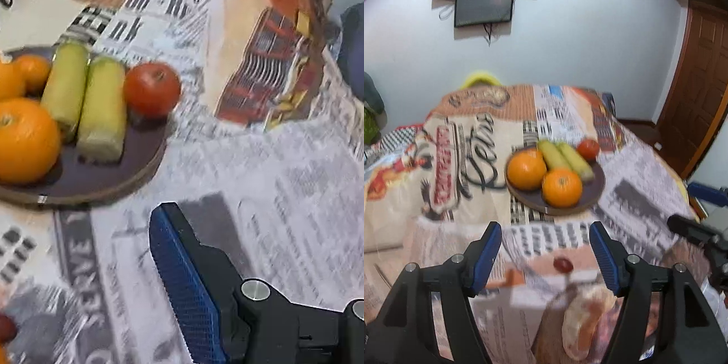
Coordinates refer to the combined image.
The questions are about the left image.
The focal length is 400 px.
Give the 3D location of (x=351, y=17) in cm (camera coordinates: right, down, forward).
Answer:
(66.7, -54.3, 130.8)

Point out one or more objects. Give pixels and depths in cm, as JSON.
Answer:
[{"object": "newspaper-print cloth", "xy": [280, 175], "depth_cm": 36.2}, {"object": "dark round plate", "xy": [118, 182], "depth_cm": 29.8}]

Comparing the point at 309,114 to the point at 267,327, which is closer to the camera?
the point at 267,327

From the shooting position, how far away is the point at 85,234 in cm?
28.1

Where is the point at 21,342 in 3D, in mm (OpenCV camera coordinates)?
(-88, 100, 217)

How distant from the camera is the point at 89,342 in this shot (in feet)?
0.775

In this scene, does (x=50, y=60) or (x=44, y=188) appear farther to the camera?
(x=50, y=60)

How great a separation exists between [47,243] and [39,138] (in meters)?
0.074

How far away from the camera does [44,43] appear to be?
41.6cm

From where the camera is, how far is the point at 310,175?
0.371 metres

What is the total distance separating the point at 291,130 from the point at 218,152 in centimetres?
9.6

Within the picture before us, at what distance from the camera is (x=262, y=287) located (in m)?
0.090

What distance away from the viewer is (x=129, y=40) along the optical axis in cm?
45.6

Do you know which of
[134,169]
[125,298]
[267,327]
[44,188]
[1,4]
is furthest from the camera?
[1,4]

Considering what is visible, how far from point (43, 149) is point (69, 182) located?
0.130ft

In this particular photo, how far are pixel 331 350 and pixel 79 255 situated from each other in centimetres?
21.5

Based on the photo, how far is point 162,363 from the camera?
0.240m

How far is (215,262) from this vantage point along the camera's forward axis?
0.098 meters
